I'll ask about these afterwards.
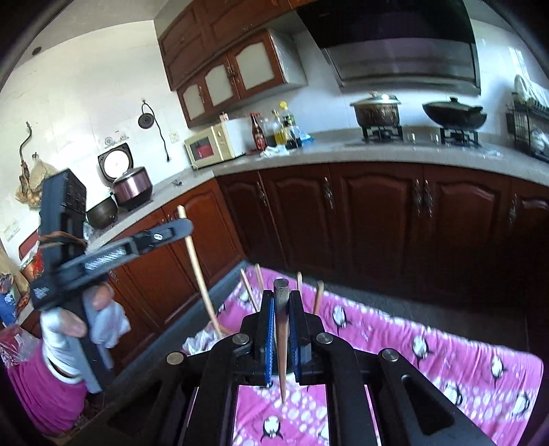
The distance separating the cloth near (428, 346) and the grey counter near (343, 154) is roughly 72.6 centimeters.
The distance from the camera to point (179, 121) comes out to 150.2 centimeters.
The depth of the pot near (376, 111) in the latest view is 71.0 centimeters.
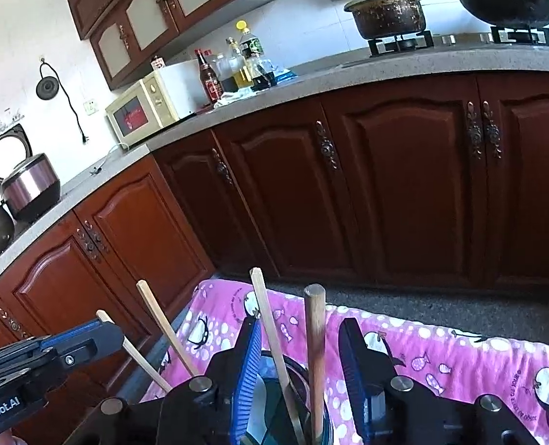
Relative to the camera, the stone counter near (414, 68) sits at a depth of 55.5 centimeters.
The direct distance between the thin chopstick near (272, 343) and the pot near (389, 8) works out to 87.0 centimeters.
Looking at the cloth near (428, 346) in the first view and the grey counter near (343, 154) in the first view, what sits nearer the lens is the cloth.
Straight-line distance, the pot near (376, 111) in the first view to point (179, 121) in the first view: 159.6 centimeters.
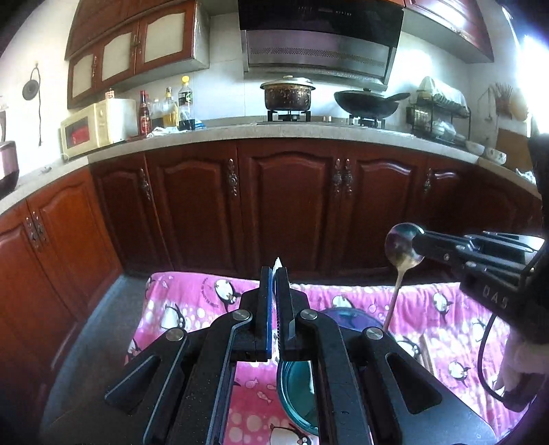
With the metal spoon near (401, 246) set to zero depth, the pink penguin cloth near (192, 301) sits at 16.1 centimeters.
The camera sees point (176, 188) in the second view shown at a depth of 126.4 centimeters.
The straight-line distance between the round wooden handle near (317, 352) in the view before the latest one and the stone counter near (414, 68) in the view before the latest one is 66.0 centimeters.
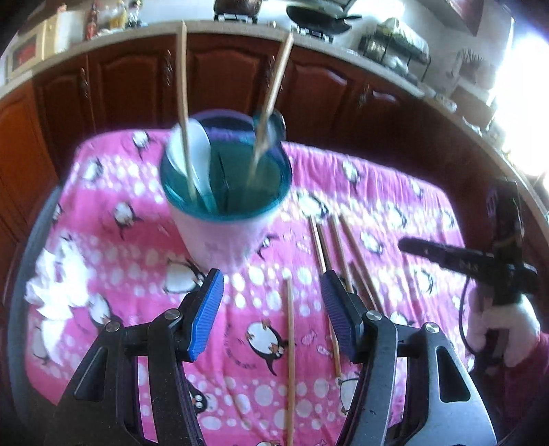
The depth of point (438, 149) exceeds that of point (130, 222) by 50.7 centimeters.
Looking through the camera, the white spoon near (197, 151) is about 19.6 centimeters away.
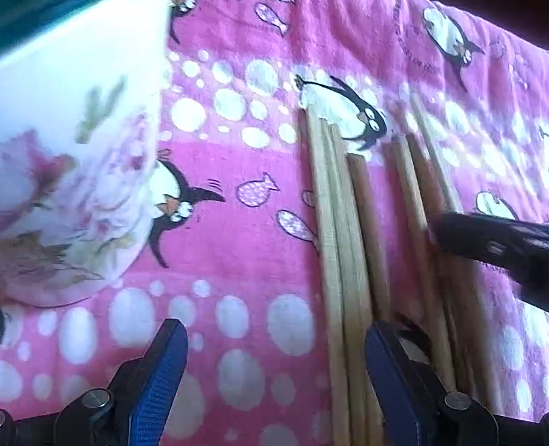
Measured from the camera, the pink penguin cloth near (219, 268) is 14.6 centimeters away.
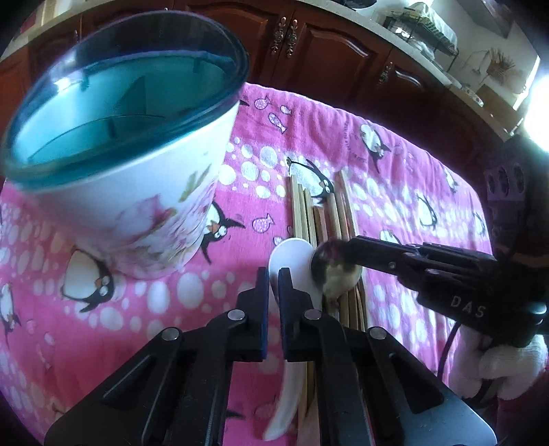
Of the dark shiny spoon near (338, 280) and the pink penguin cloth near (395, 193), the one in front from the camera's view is the dark shiny spoon.
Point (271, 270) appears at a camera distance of 12.7 centimeters.
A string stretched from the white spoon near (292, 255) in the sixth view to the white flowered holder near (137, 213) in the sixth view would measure 10.1 centimeters.
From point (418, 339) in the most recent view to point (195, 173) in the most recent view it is 22.8 centimeters.
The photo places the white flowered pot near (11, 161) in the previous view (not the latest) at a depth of 5.7 centimeters.
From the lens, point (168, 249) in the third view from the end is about 24.0 centimeters away.
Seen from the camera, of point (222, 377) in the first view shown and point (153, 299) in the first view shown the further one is point (153, 299) in the first view shown.
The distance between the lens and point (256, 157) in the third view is 75.0 centimeters.
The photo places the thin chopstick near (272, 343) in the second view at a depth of 15.7 centimeters.
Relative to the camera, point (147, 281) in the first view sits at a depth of 105.7 centimeters.
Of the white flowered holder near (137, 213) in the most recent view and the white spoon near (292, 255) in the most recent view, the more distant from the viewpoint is the white spoon.
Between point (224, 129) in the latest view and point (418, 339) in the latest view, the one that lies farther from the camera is point (418, 339) in the latest view.
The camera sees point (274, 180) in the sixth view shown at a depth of 20.3 centimeters.
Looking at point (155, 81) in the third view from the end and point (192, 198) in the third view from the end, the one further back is point (155, 81) in the third view from the end.
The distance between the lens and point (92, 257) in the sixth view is 11.6 centimeters.
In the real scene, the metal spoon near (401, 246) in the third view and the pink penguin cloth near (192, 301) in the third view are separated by 30.6 centimeters, point to point.
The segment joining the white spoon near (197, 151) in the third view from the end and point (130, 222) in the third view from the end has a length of 14.6 centimeters.
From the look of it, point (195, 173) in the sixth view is 6.8 centimeters from the camera.
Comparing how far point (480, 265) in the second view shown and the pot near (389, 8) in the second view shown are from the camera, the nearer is the pot near (389, 8) in the second view shown.
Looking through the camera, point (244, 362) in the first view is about 7.1 centimeters away.
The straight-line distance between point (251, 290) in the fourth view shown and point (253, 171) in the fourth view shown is 13.2 centimeters.
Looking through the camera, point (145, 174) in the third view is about 77.7 centimeters away.
